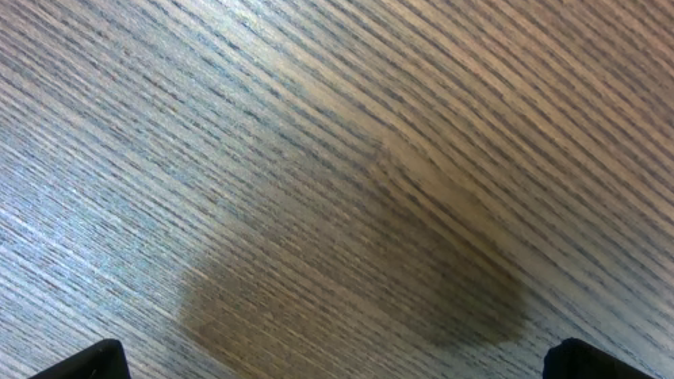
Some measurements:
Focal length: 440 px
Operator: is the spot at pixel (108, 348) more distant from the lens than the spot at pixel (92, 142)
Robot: No
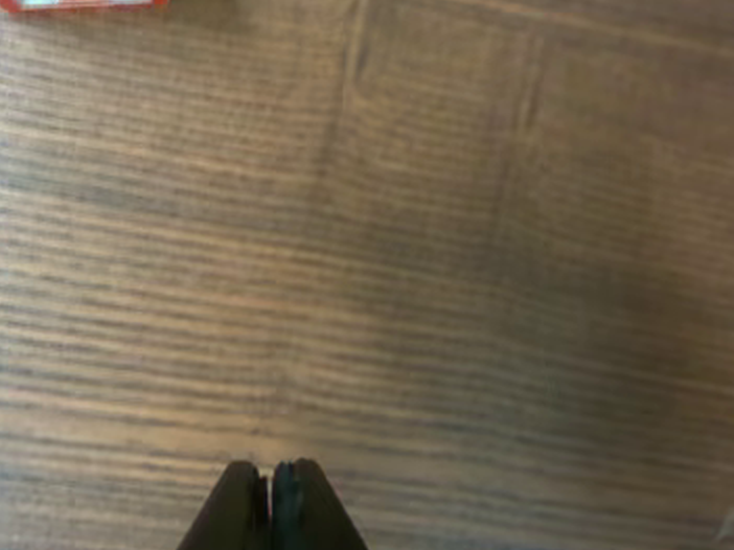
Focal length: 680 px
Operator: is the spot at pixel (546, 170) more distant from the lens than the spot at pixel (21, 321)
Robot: Yes
